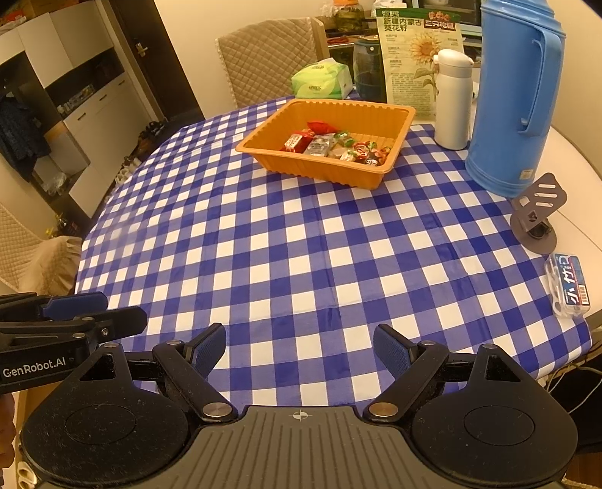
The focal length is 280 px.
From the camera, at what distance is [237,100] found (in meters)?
1.20

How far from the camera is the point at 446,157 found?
44.7 centimetres

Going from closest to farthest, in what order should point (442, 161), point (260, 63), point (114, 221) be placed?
1. point (442, 161)
2. point (114, 221)
3. point (260, 63)

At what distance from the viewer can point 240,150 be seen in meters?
0.46

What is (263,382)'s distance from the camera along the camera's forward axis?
0.28 meters

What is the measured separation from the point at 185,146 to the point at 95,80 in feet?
8.58

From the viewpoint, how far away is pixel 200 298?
371 millimetres

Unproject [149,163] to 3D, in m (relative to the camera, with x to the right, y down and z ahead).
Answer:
(-0.416, -0.230, 0.683)

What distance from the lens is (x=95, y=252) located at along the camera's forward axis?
19.74 inches

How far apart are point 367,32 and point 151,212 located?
3.773 feet

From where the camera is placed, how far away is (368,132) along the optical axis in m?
0.52

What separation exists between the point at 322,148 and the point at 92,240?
546 millimetres

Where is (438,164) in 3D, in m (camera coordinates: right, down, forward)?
(0.237, -0.141, 0.437)

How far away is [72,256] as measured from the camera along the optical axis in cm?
135.9

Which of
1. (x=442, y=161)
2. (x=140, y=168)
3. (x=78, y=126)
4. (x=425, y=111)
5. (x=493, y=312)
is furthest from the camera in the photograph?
(x=78, y=126)

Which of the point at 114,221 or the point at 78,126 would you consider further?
the point at 78,126

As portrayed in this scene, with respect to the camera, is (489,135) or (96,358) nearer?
(96,358)

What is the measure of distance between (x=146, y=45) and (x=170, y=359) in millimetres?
3515

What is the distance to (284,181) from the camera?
483 millimetres

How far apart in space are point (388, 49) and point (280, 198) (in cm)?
37.6

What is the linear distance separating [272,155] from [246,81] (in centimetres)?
95.2

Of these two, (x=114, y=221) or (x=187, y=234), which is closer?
(x=187, y=234)

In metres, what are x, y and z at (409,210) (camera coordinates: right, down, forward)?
(0.157, -0.050, 0.388)
